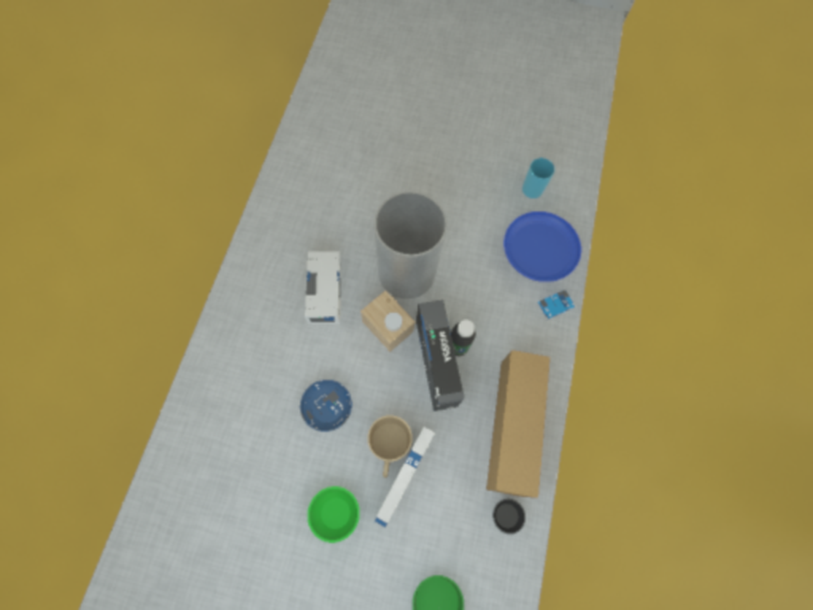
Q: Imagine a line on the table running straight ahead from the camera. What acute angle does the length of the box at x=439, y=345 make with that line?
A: Around 15°
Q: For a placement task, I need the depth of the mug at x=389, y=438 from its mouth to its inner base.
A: Around 2.6 inches
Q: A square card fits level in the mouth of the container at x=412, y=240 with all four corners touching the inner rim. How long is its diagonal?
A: Around 5.0 inches
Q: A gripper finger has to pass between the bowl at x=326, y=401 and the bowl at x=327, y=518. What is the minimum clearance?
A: Around 4.0 inches
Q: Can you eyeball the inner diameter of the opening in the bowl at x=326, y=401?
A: Around 3.9 inches
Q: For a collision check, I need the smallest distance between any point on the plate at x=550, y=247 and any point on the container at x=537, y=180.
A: Around 1.8 inches
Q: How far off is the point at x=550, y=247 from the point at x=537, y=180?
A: Around 6.0 inches
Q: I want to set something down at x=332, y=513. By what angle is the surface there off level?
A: Around 0°
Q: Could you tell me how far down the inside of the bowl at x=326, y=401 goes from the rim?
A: Around 1.0 inches
